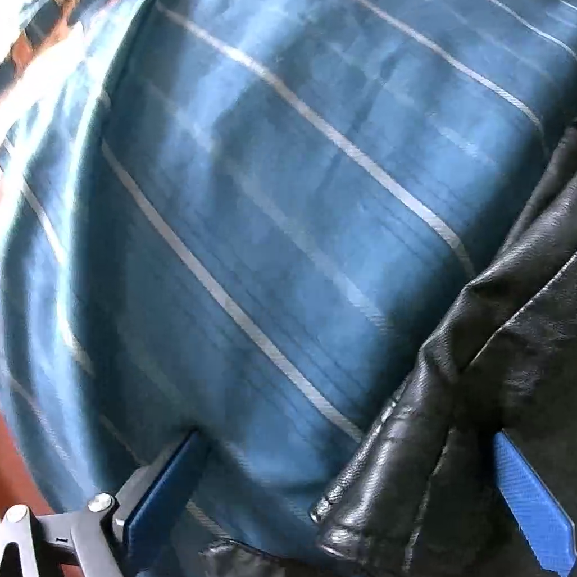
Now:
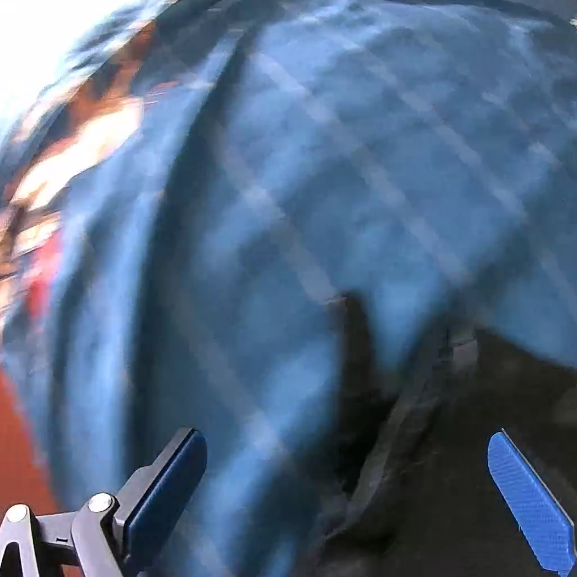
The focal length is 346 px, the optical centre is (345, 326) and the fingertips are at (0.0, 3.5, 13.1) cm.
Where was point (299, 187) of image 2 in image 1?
[287, 34]
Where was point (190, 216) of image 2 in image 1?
[145, 109]
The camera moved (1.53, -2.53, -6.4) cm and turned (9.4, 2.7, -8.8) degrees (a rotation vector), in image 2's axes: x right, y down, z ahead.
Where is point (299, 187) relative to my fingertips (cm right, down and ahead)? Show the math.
In image 1: (287, 34)
Lens distortion: too large to triangulate
Estimated depth: about 19.0 cm
Right of the camera: about -2.7 cm
Down from the camera: about -8.2 cm
Offset = (right, down, depth) - fingertips = (-2.7, -8.2, 19.0) - (0.0, 3.5, 13.1) = (-2.7, -11.7, 5.9) cm
Is that point where the fingertips would close? no
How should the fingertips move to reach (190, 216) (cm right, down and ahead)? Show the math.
In image 1: (145, 109)
Lens distortion: too large to triangulate
Estimated depth: about 18.3 cm
Right of the camera: about -9.3 cm
Down from the camera: about -6.6 cm
Offset = (right, down, depth) - fingertips = (-9.3, -6.6, 18.3) - (0.0, 3.5, 13.1) = (-9.3, -10.1, 5.2) cm
Is that point where the fingertips would close? no
